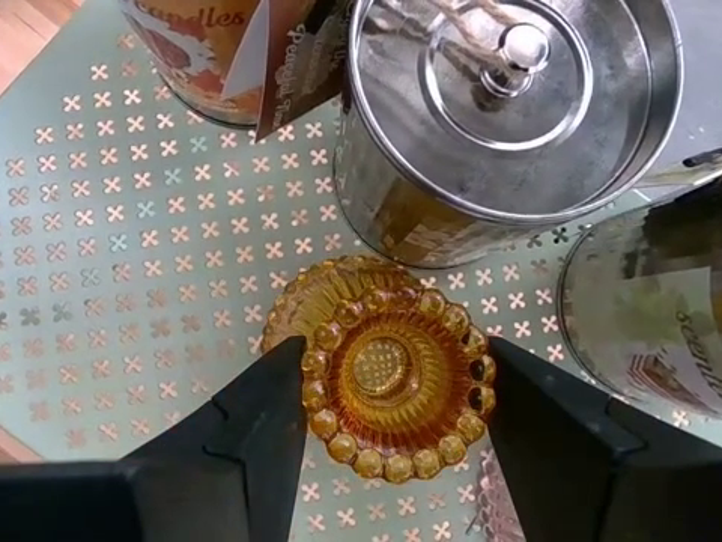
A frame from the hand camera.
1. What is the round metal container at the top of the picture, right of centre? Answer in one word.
tin
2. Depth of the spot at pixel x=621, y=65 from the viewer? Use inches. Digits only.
4.5
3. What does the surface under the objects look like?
pale green with small x-shaped marks
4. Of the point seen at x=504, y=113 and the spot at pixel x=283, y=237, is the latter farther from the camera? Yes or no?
yes
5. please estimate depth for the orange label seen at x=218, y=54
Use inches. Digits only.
5.4
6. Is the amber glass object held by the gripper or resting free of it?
held by the gripper
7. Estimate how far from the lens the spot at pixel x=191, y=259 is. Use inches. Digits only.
7.4
